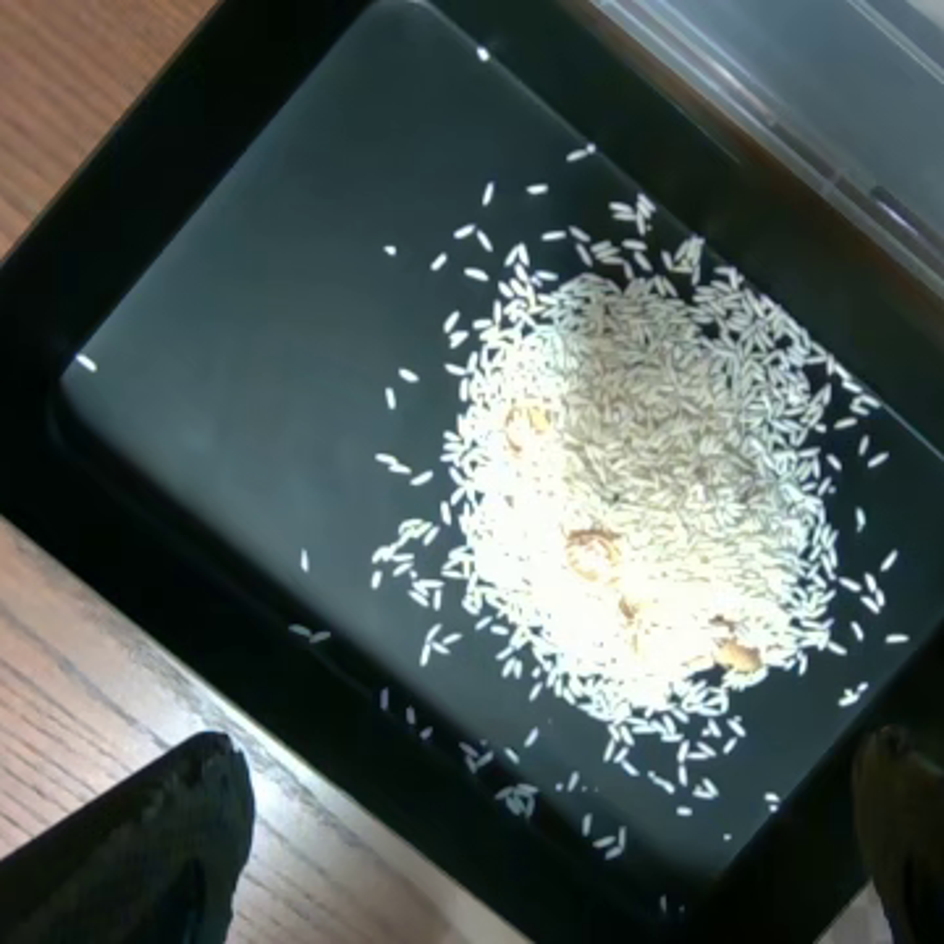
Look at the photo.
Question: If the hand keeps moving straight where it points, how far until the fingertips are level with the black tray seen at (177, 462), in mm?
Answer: The black tray seen at (177, 462) is 153 millimetres ahead.

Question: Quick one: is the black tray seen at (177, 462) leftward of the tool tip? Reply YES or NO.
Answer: YES.

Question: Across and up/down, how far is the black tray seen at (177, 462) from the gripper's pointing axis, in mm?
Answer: The in-plane displacement from the gripper axis to the black tray seen at (177, 462) amounts to 107 millimetres to the left and 34 millimetres down.

